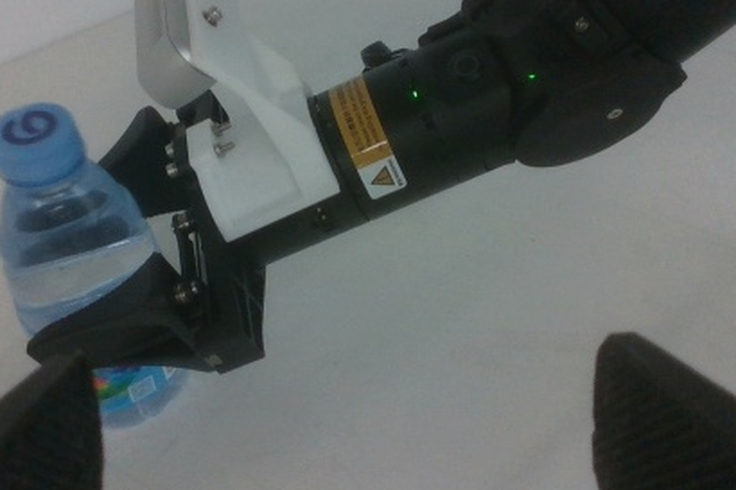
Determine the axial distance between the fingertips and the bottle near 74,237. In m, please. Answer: 0.178m
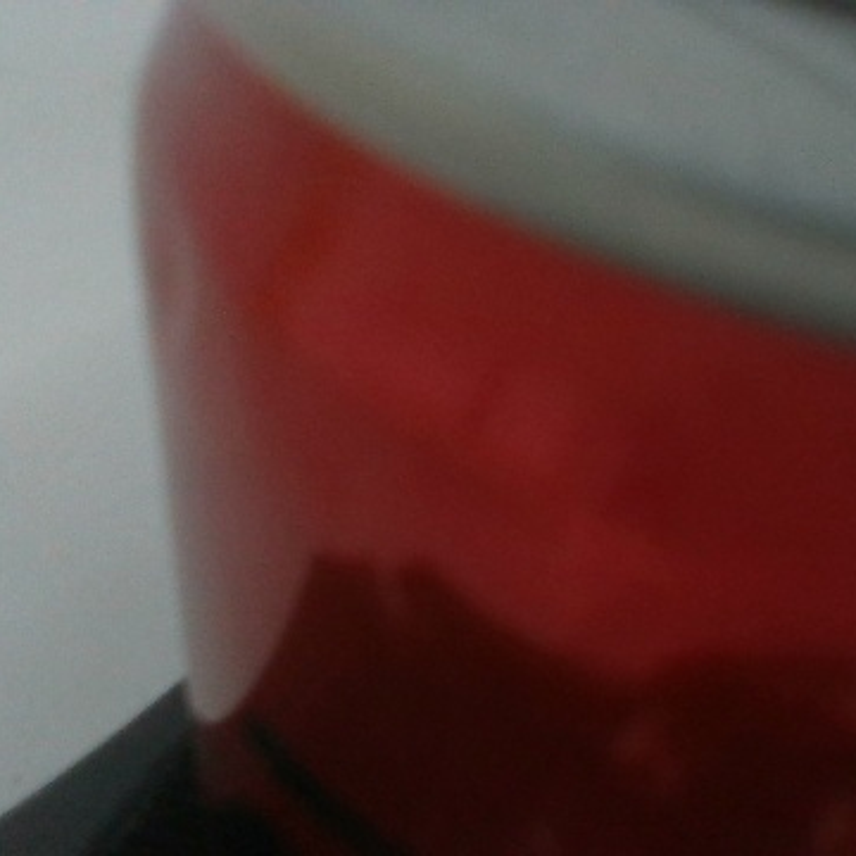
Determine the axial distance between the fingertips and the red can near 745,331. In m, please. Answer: 0.229m
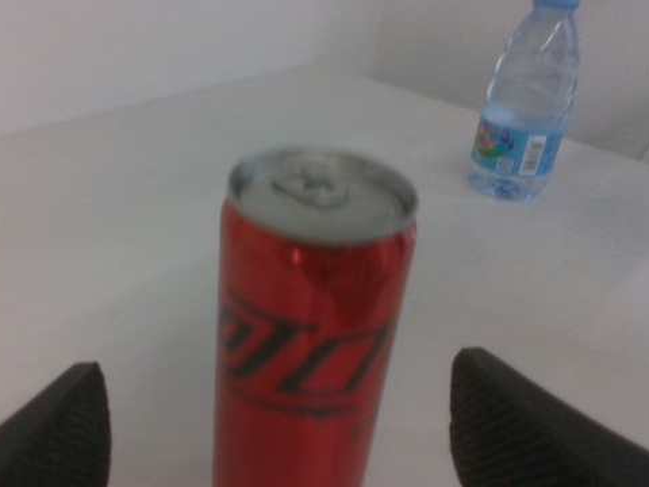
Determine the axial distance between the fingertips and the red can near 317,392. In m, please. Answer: 0.091m
